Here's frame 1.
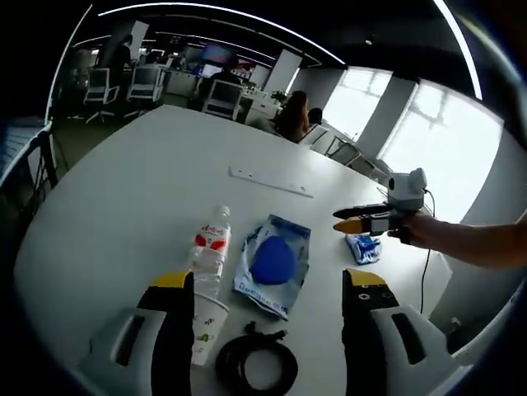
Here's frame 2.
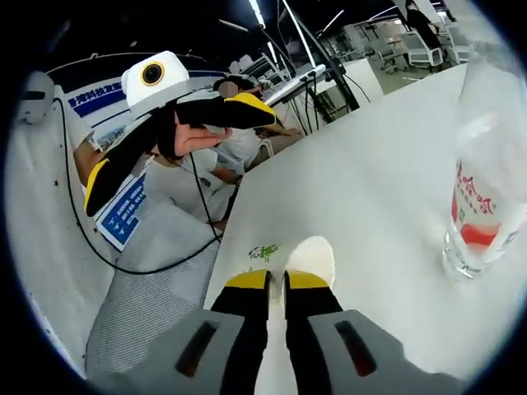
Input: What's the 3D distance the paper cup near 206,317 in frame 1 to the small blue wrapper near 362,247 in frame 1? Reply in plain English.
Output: About 44.1 cm apart.
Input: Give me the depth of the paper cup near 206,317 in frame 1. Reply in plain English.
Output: About 14.0 cm.
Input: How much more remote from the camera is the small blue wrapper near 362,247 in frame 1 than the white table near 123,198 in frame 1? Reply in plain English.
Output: Roughly 16.9 cm farther from the camera.
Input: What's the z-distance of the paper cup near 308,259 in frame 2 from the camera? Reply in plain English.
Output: It's roughly 12.7 cm from the lens.
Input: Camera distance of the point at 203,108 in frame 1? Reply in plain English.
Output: Around 212.8 cm.
